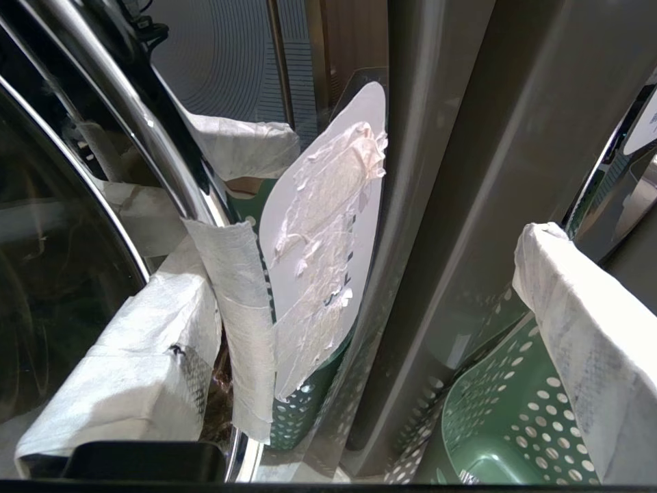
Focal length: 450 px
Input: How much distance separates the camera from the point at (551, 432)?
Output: about 50.0 cm
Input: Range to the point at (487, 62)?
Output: about 24.9 cm
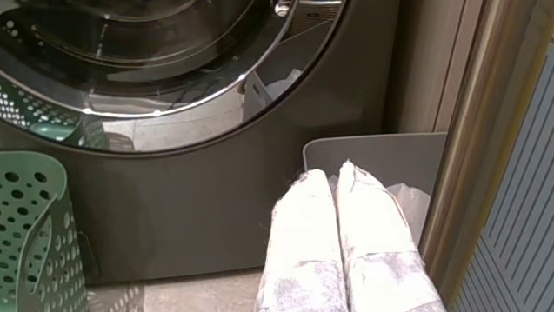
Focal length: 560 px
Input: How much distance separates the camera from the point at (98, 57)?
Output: about 69.5 cm
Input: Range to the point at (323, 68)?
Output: about 75.1 cm
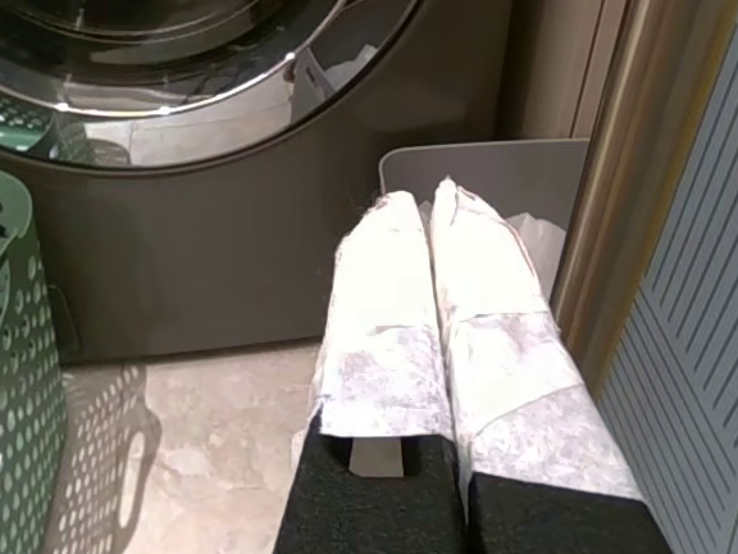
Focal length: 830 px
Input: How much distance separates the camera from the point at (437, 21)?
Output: about 72.7 cm
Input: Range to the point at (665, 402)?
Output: about 46.8 cm
